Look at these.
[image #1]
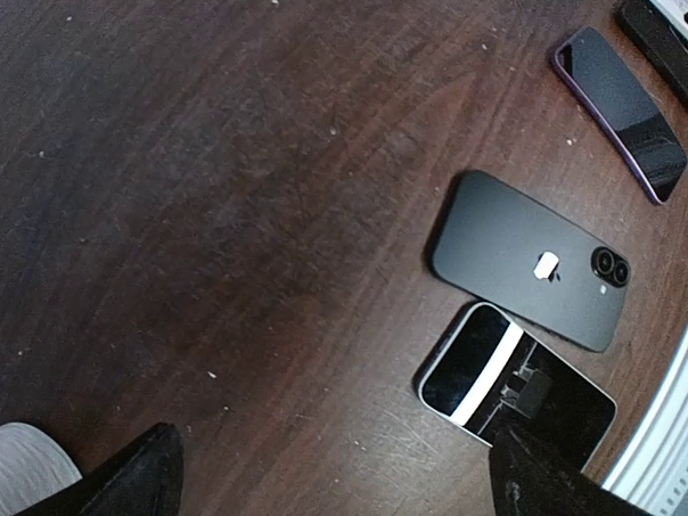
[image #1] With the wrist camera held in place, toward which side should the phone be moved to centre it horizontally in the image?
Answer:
Left
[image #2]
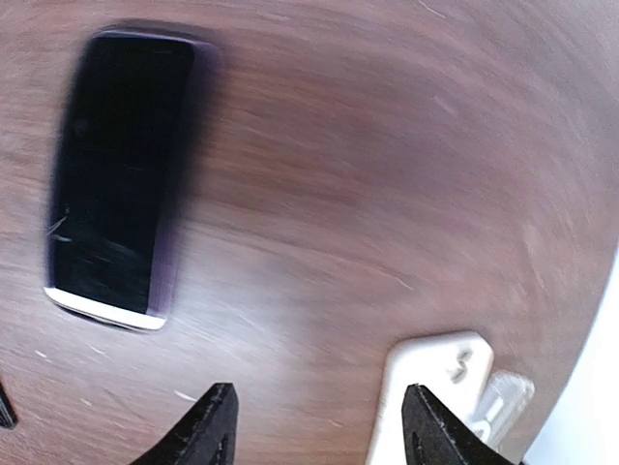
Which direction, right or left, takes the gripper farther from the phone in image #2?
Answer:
Right
